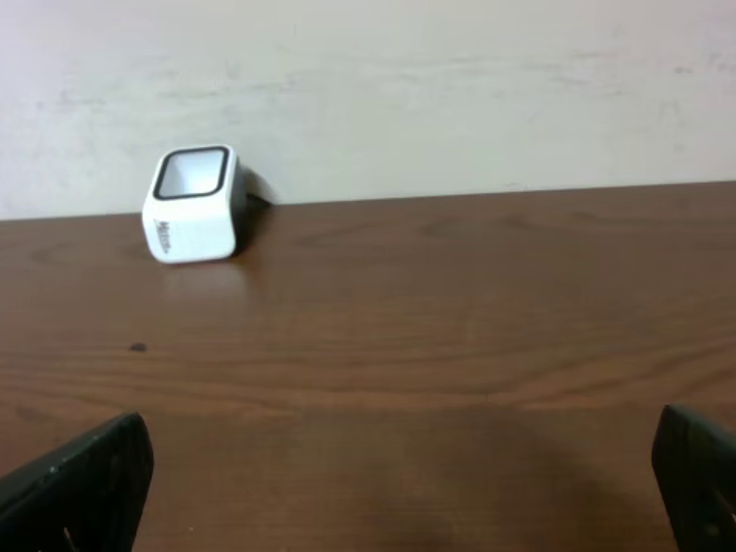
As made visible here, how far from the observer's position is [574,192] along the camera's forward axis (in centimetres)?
57.2

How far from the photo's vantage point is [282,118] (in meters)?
0.577

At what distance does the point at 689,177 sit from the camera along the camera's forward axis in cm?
56.3

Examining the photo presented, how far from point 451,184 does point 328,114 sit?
0.166 m

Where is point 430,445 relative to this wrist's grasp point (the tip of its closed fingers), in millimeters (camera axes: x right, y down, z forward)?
(32, 66, 199)

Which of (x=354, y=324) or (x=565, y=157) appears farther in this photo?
(x=565, y=157)

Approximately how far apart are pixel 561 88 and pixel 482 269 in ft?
0.776

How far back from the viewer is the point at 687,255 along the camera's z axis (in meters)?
0.434

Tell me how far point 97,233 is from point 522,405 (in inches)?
21.49

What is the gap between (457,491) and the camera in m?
0.266

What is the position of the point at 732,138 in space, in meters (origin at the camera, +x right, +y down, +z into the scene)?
(0.413, -0.156, 0.536)

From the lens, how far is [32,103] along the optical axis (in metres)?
0.598

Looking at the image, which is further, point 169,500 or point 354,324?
point 354,324

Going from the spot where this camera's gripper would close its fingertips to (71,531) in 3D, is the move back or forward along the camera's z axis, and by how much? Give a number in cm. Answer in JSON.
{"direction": "back", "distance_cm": 2.1}

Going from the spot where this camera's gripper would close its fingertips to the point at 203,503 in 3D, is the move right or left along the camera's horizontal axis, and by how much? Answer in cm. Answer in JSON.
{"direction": "left", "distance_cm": 9.6}

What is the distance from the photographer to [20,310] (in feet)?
1.601

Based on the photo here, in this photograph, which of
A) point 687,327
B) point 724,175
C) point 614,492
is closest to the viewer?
point 614,492

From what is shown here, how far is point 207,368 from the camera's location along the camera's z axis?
0.380 metres

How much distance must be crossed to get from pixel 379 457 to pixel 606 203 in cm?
40.5

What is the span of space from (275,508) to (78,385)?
0.665ft

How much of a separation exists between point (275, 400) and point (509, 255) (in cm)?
25.8

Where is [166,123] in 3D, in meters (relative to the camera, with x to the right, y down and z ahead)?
(-0.236, -0.179, 0.595)

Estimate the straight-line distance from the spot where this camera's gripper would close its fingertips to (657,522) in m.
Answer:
0.216

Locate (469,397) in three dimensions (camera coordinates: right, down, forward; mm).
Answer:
(67, 80, 322)

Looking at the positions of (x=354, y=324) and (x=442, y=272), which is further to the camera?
(x=442, y=272)

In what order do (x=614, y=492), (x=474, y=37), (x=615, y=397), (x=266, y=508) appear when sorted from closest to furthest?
(x=614, y=492), (x=266, y=508), (x=615, y=397), (x=474, y=37)

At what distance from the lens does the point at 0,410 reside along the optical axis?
0.369m
